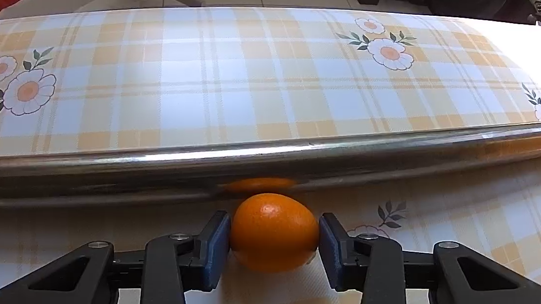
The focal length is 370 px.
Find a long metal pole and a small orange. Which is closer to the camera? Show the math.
Long metal pole: pixel (310, 163), depth ≈ 17.8 cm
Small orange: pixel (274, 234), depth ≈ 13.9 cm
Depths: 13.9 < 17.8
Closer: small orange
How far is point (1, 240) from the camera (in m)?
0.147
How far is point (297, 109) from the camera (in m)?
0.230
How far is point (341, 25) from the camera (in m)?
0.296
